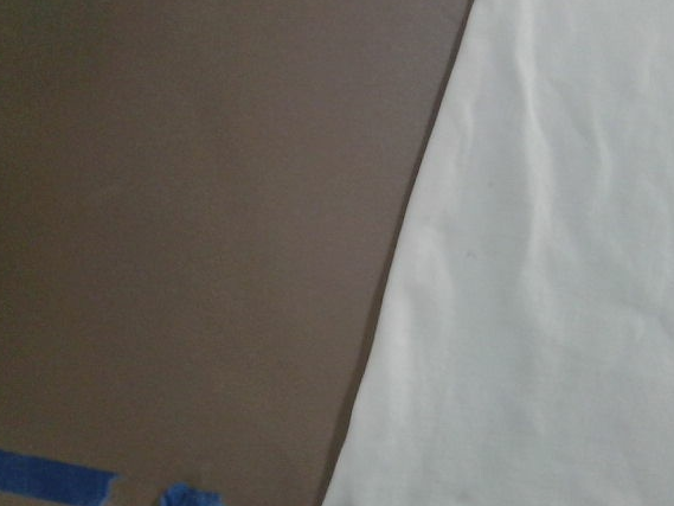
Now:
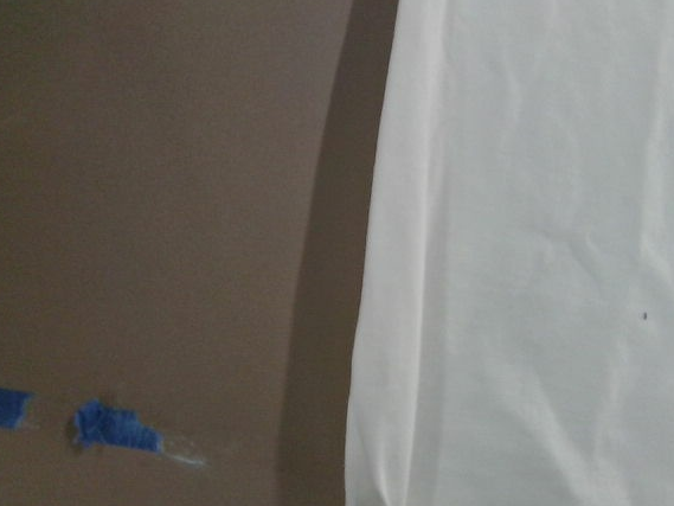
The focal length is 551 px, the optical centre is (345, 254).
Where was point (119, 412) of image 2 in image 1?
[203, 495]
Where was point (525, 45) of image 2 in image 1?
[617, 110]
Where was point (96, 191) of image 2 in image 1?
[187, 264]
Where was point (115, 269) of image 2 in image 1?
[203, 345]
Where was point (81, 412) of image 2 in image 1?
[167, 496]
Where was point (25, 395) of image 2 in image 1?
[110, 475]
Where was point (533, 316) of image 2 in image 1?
[623, 395]
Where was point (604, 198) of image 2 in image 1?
out of view
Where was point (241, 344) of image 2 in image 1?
[326, 423]
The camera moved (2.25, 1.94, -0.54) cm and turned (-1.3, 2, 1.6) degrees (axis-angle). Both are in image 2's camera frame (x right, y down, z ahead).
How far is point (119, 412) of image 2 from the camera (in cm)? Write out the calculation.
In image 1: (203, 495)
Lens distortion: small
With the camera's turn undone = (203, 495) rotated by (1.3, -2, -1.6) degrees = (190, 487)
Parallax in y = 487 − 412 = 75 px
Pixels from centre = 487 − 254 = 233 px
Depth = (focal length × move down − pixels from centre × move ahead) / parallax = (551 × 1.94 − 233 × (-0.54)) / 75 = (1068.94 − (-125.82)) / 75 = 1194.76 / 75 = 15.9 cm
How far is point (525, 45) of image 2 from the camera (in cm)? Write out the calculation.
In image 1: (617, 110)
Lens distortion: small
With the camera's turn undone = (617, 110) rotated by (1.3, -2, -1.6) degrees = (591, 92)
Parallax in x = 591 − 525 = 66 px
Pixels from centre = 591 − 345 = 246 px
Depth = (focal length × move right − pixels from centre × move ahead) / parallax = (551 × 2.25 − 246 × (-0.54)) / 66 = (1239.75 − (-132.84)) / 66 = 1372.59 / 66 = 20.8 cm
